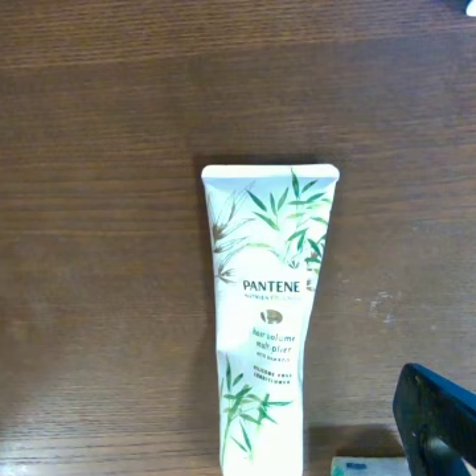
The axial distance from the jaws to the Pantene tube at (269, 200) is 15.4 cm.
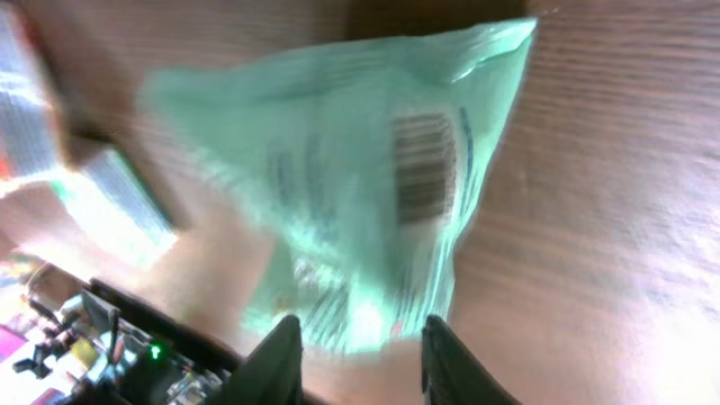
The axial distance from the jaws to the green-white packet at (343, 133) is 2.0 cm.
